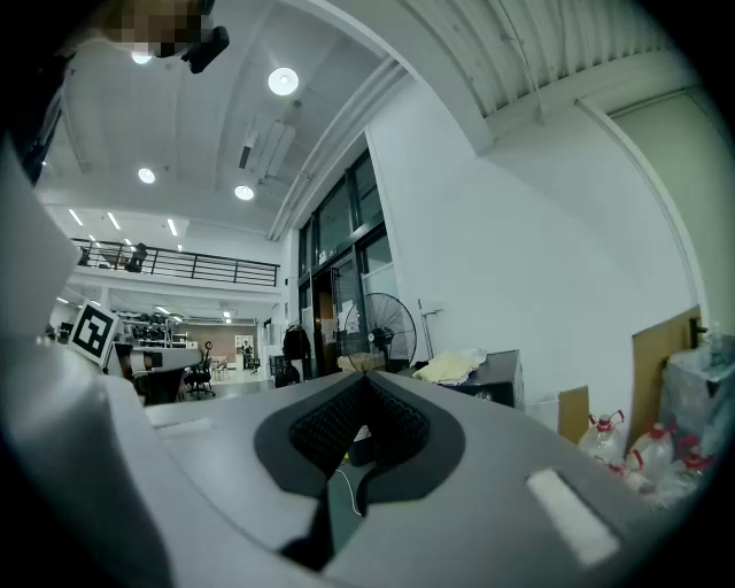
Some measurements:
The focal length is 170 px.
If I'm looking through this camera, how far away is the surface at 309,223? Answer in a sentence.
It's roughly 4.70 m from the lens.
Is it the case that the surface at 275,171 lies farther from the camera than the surface at 419,167? True or false?
true
For this image, determine the depth of the surface at 350,161. Answer in a sentence.
The surface at 350,161 sits about 3.12 m away.
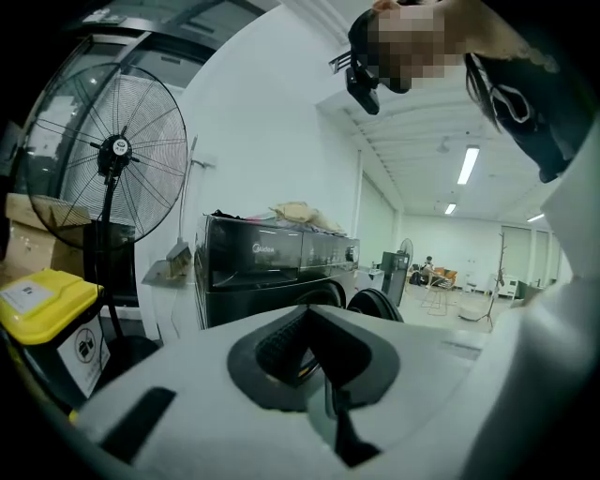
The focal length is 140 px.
If I'm looking through this camera, how far away is the surface at 282,210? Answer in a sentence.
It's roughly 0.46 m from the lens.
Is it the case that the surface at 401,125 lies farther from the camera than the surface at 396,208? True or false?
false
For this image, determine the depth of the surface at 404,248. Answer in a sentence.
The surface at 404,248 sits about 3.00 m away.
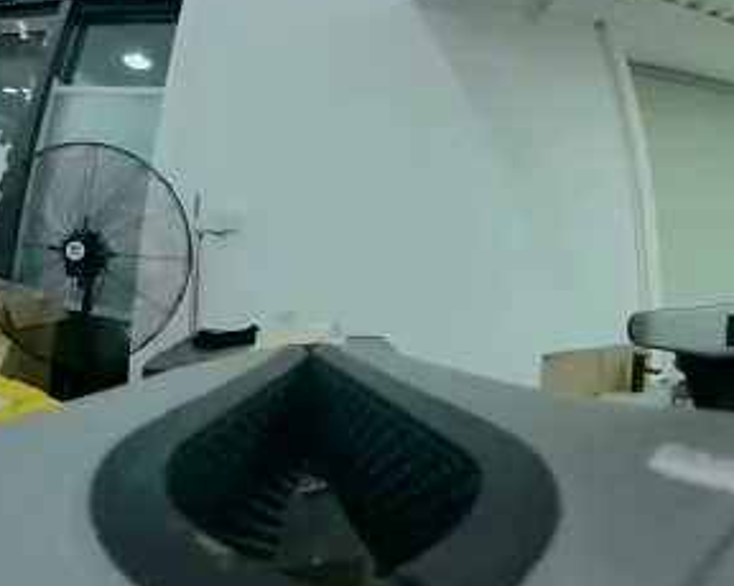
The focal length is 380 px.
If I'm looking through this camera, how far away is the surface at 24,317? Answer in a sentence.
It's roughly 1.24 m from the lens.
For this image, determine the depth of the surface at 409,95. Answer in a sentence.
The surface at 409,95 sits about 1.54 m away.
